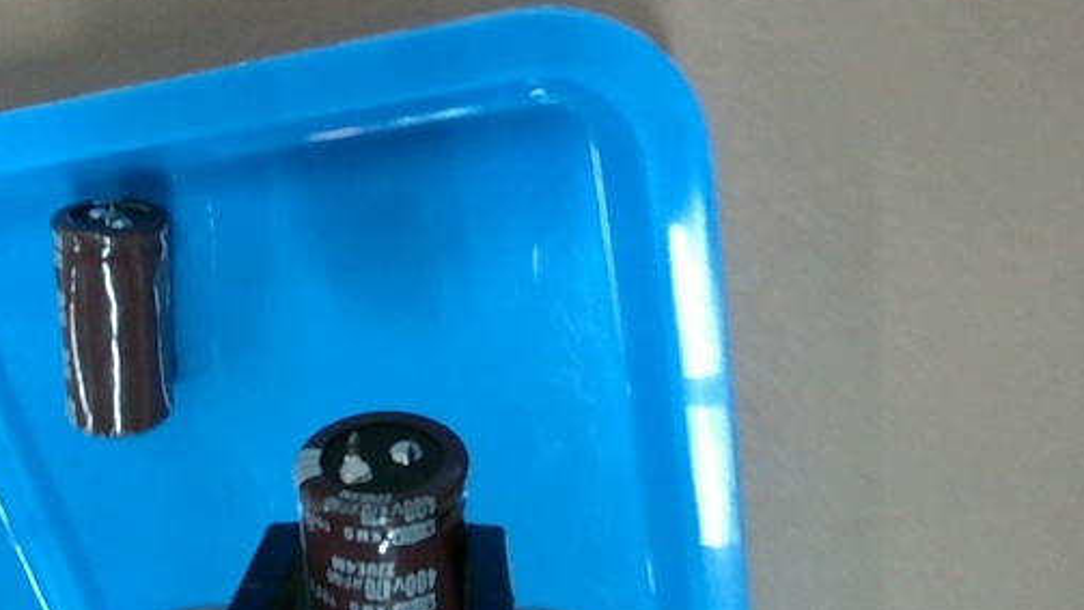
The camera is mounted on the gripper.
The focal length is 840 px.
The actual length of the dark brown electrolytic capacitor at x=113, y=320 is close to 2.5 in.
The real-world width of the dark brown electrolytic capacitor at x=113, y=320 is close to 1.1 in.
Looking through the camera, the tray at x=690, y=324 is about 7.6 in away.
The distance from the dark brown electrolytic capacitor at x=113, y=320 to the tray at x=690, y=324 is 5.8 in.
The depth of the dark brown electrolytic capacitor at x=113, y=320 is 8.6 in.
